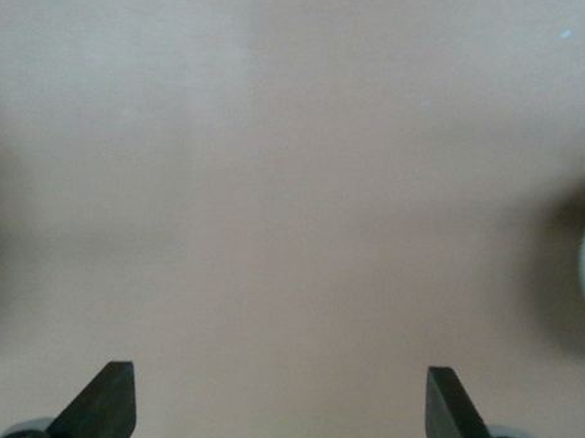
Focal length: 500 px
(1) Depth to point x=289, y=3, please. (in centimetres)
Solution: Roughly 50.8 centimetres
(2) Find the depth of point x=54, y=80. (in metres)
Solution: Roughly 0.547 metres
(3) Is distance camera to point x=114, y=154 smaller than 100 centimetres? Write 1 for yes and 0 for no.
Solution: 1
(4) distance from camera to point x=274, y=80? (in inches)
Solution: Roughly 20.9 inches
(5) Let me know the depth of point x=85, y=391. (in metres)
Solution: Roughly 0.132 metres
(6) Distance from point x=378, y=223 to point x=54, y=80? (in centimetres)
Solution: Roughly 39.3 centimetres
